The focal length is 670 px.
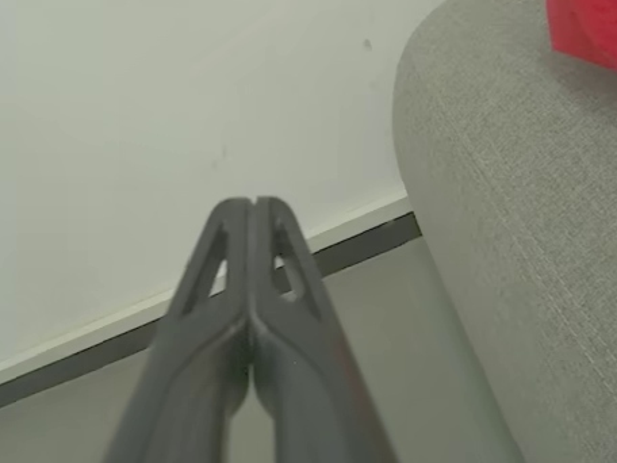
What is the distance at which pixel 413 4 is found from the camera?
598 mm

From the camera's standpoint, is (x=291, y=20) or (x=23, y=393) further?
(x=23, y=393)

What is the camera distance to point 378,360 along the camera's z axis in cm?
68.5

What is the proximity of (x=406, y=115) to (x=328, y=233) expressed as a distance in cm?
30.1

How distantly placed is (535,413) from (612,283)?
0.074 m

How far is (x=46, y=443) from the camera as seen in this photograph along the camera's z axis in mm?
812

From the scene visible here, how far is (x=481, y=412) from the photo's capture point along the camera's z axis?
0.603 meters

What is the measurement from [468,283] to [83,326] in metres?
0.586

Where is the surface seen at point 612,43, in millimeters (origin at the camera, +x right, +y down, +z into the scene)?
(117, -72, 254)

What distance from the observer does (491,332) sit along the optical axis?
1.099 ft

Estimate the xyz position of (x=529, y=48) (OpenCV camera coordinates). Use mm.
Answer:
(118, -99, 354)

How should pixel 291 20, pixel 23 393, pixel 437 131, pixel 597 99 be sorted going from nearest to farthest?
pixel 597 99 < pixel 437 131 < pixel 291 20 < pixel 23 393

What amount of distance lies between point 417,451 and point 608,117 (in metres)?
0.396

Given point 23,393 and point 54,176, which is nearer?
point 54,176

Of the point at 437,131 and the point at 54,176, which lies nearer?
the point at 437,131

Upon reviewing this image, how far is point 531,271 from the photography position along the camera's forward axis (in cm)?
29.3

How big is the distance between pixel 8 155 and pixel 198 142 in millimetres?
194

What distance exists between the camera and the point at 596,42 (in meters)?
0.259

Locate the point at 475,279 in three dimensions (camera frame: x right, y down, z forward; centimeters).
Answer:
(8.7, 2.5, 34.9)

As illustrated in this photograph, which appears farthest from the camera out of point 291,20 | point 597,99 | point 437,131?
point 291,20

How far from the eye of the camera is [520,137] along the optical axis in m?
0.325

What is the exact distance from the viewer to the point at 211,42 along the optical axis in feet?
1.977

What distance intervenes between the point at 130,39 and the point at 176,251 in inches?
9.94
